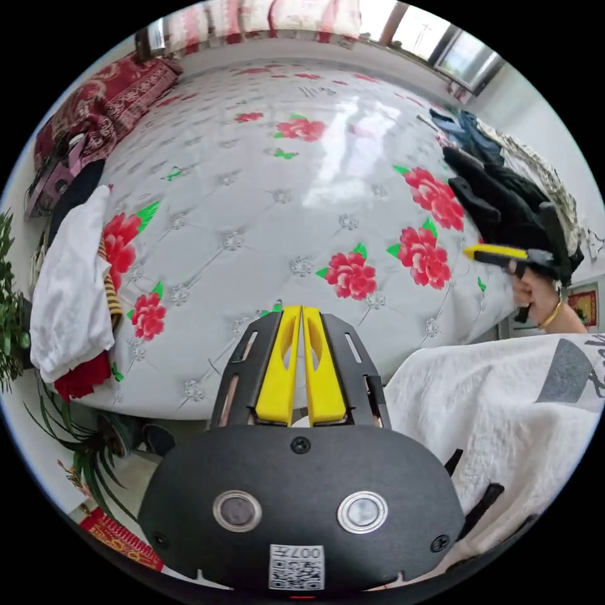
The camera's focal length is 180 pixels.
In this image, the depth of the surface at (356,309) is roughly 253 mm.
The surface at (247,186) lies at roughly 267 mm from the camera.
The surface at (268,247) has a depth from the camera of 254 mm.
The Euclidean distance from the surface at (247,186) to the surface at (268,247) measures 138 mm.
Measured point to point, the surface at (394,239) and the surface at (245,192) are 278 mm apart.
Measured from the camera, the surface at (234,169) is 271 mm away.
